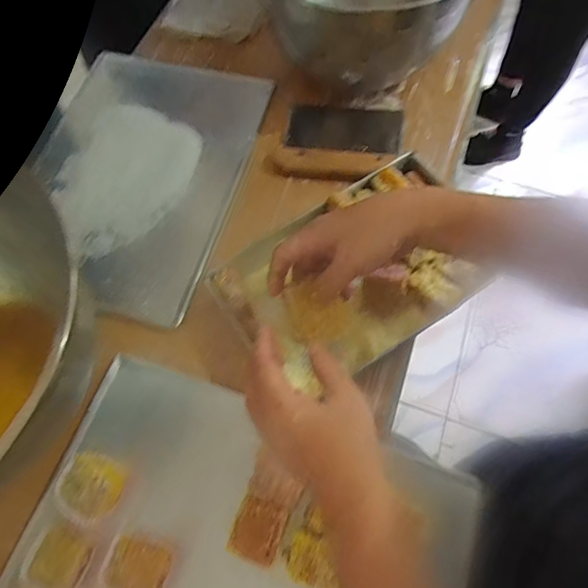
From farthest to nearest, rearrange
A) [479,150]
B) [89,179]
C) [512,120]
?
[512,120]
[479,150]
[89,179]

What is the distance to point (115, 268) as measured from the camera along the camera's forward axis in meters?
0.477

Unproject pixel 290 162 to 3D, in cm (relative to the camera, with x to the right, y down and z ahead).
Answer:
(-0.4, -15.6, 52.0)

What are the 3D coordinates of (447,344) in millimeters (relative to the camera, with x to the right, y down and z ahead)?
(445, 146, 1267)

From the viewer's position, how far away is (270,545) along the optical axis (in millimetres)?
346

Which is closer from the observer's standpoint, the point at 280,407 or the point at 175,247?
the point at 280,407

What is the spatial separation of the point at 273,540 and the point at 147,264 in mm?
301

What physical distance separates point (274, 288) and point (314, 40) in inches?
11.52

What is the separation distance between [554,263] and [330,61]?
33.8 cm

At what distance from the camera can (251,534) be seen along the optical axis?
346 mm

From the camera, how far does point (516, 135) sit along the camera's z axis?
1552mm

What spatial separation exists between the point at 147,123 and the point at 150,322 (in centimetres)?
28.1

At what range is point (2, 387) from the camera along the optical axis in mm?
518

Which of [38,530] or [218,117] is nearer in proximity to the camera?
[38,530]

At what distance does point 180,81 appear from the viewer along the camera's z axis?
22.80 inches

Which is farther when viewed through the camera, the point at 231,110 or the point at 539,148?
the point at 539,148

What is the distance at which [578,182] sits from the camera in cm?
177.9

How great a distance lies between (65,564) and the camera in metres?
0.356

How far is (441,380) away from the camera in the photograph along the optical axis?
1.244 metres

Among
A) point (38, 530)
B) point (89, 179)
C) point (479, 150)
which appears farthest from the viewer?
point (479, 150)

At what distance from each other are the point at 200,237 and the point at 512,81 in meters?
1.568

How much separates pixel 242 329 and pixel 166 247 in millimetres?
152

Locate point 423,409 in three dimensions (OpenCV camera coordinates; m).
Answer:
(0.355, 0.318, 1.201)
